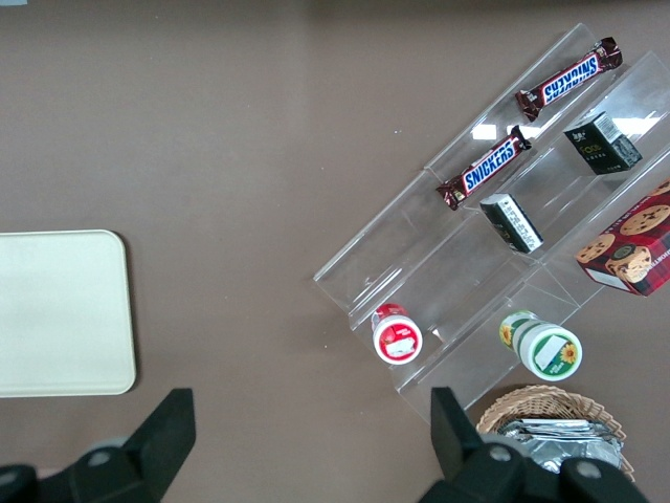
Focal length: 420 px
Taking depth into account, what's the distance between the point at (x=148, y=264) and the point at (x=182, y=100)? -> The distance is about 24.8 centimetres.
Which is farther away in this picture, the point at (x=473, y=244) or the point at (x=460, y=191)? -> The point at (x=473, y=244) is deeper.
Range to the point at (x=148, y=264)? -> That's 62.7 centimetres.
